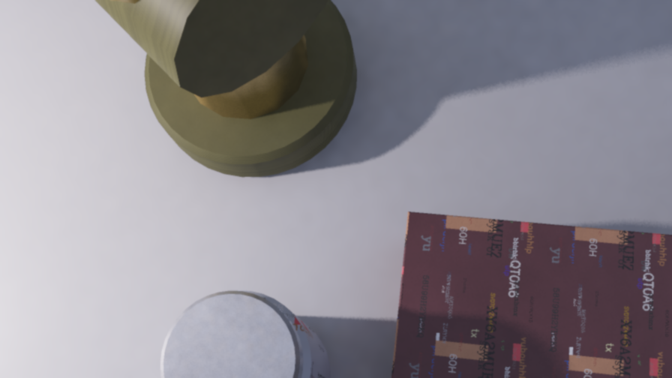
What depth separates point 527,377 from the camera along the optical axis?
0.440m

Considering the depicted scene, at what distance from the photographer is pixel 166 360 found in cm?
40.9

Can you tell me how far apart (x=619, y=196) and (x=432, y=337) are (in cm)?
15.8

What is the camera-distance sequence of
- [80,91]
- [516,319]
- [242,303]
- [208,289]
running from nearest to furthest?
[242,303]
[516,319]
[208,289]
[80,91]

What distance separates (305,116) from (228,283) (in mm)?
114

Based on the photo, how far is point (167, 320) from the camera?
0.528m

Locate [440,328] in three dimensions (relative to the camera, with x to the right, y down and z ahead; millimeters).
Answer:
(55, 73, 451)

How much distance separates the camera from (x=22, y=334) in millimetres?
536

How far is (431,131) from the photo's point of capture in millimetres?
544

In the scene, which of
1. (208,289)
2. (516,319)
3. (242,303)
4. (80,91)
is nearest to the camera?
(242,303)

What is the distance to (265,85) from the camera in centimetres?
48.4

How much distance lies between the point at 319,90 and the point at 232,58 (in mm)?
130

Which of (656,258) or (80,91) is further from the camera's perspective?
(80,91)

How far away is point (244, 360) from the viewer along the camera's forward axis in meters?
0.405

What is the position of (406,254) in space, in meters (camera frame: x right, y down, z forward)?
(0.038, 0.035, 0.464)

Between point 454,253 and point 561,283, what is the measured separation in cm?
5.7

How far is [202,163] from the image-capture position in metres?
0.545

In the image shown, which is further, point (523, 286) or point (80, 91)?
point (80, 91)

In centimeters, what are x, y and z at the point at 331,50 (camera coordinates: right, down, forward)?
(-0.3, -8.5, 52.8)

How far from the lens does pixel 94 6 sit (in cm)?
59.4

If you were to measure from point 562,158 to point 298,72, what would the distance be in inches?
6.70

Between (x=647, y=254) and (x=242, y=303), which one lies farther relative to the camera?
(x=647, y=254)

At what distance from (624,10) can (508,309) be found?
0.741 ft
